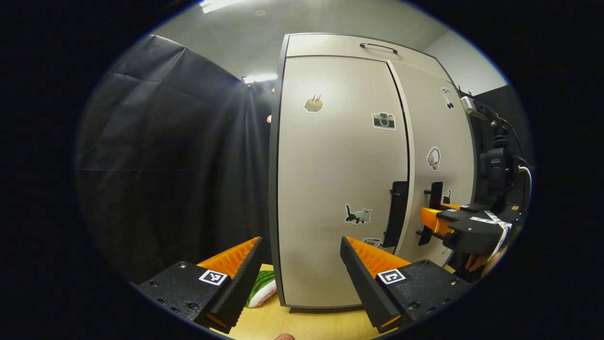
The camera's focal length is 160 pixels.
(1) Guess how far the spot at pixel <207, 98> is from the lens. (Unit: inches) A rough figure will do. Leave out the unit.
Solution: 24
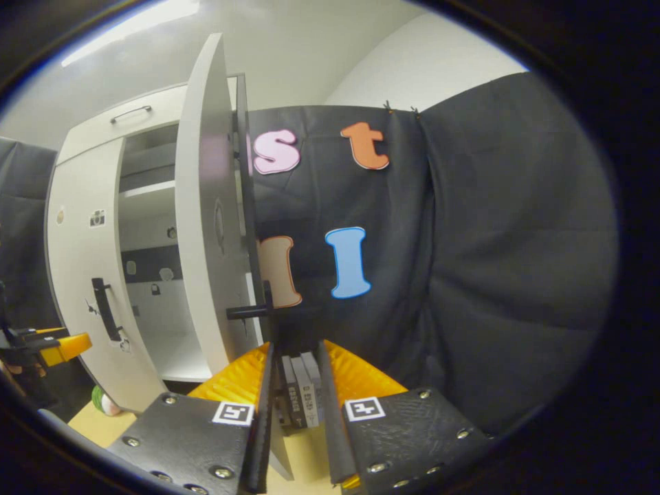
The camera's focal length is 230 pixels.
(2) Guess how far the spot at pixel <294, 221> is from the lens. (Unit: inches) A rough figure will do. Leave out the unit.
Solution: 20
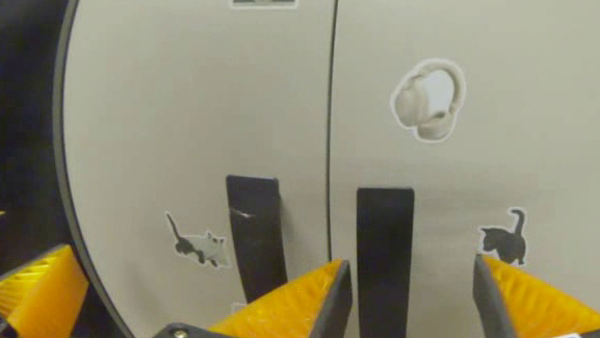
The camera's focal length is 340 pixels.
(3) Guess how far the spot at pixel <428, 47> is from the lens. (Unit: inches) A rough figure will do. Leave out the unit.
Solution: 5
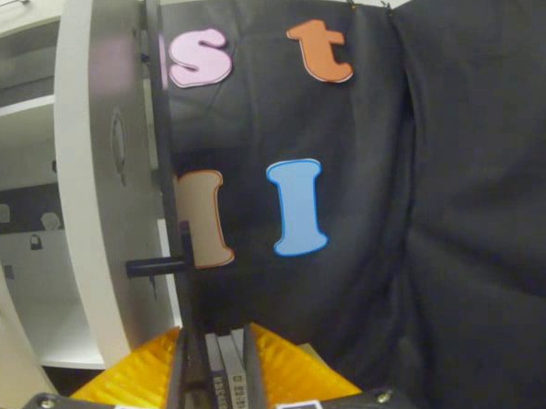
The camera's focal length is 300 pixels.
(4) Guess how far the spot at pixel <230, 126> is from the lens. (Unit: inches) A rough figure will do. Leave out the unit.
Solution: 19
